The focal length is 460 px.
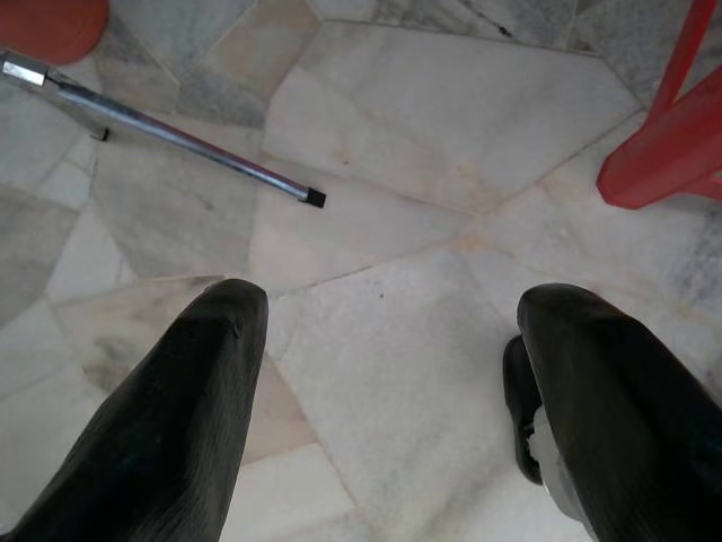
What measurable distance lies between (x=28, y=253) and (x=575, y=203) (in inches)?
36.01

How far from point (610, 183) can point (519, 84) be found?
19.2 cm

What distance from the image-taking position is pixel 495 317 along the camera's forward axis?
2.116ft

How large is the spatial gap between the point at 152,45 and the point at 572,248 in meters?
0.755

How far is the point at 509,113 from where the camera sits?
657 mm

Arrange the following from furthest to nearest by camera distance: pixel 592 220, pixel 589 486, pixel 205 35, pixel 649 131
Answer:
pixel 205 35 → pixel 592 220 → pixel 649 131 → pixel 589 486

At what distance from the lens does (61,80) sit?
450mm

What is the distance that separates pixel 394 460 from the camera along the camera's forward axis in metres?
0.658

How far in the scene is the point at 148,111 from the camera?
2.545ft

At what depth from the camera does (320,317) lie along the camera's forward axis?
2.270 feet

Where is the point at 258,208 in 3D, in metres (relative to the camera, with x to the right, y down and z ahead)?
(-0.165, -0.100, 0.719)

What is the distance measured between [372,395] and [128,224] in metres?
0.496

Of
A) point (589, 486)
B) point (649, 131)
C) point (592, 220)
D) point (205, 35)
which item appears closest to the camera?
point (589, 486)

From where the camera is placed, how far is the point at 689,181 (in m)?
0.490

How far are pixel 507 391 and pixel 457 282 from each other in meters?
0.160

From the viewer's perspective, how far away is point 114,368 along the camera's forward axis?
765mm

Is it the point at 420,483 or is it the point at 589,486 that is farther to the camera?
the point at 420,483

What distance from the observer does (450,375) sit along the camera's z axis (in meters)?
0.650

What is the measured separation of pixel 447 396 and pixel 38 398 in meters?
0.702

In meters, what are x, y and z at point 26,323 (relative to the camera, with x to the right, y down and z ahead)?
(-0.601, 0.090, 0.815)

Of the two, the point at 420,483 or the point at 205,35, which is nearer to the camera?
the point at 420,483

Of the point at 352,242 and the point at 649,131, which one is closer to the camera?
the point at 649,131

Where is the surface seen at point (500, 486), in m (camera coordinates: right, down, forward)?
(0.184, 0.290, 0.627)
